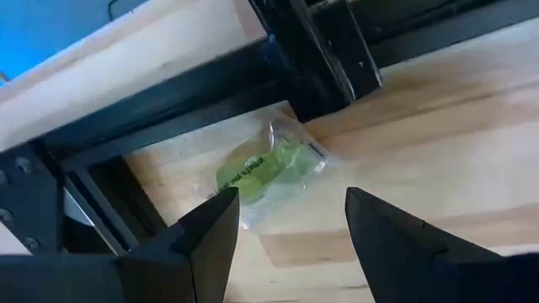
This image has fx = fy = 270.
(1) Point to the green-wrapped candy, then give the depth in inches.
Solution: <269, 168>, 4.6 in
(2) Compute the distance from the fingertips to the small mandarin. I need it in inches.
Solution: I can't answer that: there isn't a small mandarin in the photo.
